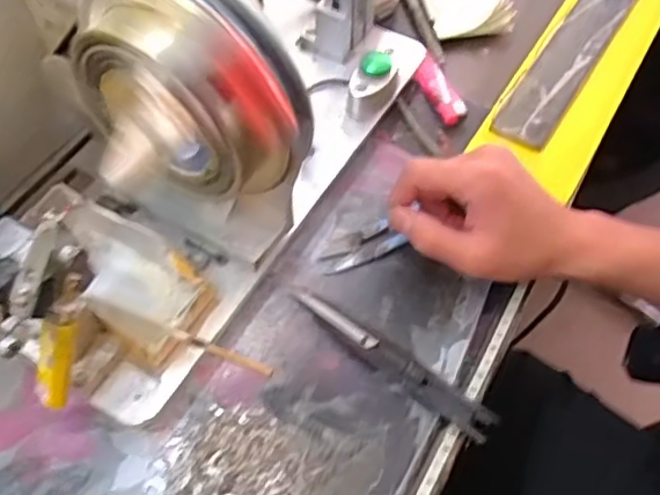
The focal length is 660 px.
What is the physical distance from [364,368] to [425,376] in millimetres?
37

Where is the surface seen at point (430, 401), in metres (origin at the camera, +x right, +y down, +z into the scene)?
(0.059, 0.090, 0.389)

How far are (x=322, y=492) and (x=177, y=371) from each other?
0.340 ft

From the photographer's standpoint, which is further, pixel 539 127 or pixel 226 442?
pixel 539 127

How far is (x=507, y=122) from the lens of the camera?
483mm

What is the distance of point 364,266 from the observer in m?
0.436

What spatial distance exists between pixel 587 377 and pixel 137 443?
0.680m

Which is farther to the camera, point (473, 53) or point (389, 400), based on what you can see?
point (473, 53)

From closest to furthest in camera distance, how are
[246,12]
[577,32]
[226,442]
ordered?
[246,12] → [226,442] → [577,32]

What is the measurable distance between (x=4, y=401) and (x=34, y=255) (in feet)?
0.510

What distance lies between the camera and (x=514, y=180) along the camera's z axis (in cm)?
38.8

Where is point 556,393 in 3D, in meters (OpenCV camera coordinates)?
(0.179, 0.116, 0.524)

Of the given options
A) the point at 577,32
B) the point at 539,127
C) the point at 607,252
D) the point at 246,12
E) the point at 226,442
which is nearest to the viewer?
the point at 246,12

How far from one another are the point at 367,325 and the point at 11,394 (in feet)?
0.703

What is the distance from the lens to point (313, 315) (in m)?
0.414

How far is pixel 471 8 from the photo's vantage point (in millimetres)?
559

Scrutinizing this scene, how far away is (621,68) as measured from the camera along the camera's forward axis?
0.584 m

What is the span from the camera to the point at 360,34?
52.1 centimetres

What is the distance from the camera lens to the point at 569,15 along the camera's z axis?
565 millimetres

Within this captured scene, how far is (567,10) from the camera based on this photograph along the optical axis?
57.0cm

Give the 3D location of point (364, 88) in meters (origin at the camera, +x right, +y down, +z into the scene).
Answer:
(0.024, -0.111, 0.456)

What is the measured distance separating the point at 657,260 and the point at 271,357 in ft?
0.791

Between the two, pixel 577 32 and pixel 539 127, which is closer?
pixel 539 127
